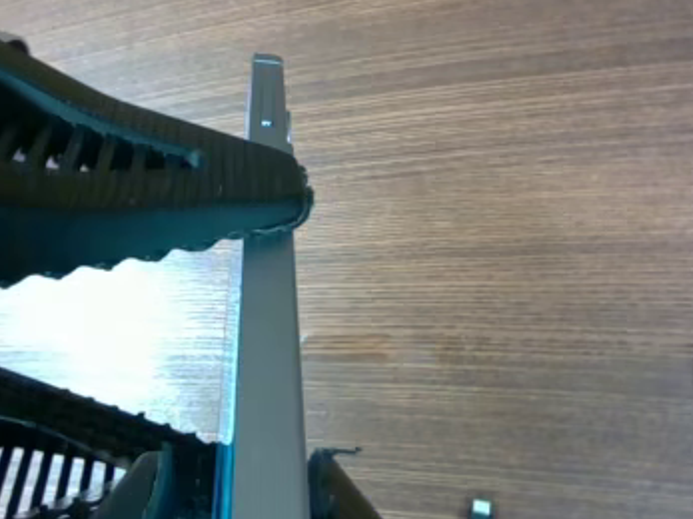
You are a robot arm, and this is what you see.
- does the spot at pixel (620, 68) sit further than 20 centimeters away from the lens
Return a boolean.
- True
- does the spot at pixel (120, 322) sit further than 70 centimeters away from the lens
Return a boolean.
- False
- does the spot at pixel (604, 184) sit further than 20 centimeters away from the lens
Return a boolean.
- True
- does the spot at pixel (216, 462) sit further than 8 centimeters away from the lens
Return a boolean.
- True
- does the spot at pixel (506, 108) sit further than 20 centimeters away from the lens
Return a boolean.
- True
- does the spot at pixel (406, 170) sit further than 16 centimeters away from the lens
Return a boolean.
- True
